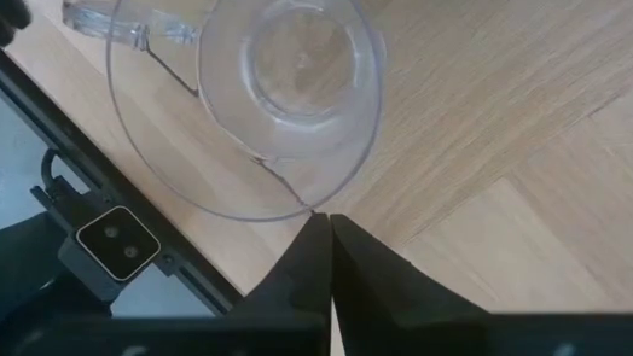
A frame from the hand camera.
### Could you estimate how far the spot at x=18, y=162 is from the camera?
279 mm.

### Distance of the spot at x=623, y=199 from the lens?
206 mm.

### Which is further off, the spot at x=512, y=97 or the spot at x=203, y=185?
The spot at x=203, y=185.

